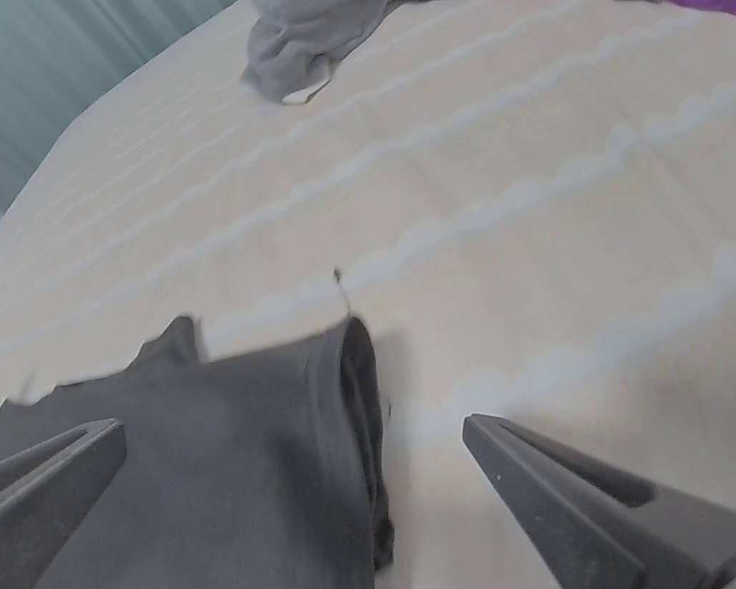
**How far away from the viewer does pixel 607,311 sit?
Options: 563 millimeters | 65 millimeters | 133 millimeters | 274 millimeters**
133 millimeters

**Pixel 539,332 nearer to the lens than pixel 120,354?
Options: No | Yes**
Yes

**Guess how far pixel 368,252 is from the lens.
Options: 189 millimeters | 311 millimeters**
189 millimeters

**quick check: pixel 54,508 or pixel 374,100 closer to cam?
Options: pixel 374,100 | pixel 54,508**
pixel 54,508

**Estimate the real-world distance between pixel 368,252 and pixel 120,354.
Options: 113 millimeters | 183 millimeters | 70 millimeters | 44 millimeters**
183 millimeters

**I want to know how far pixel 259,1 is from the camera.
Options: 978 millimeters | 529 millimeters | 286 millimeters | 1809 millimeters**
286 millimeters

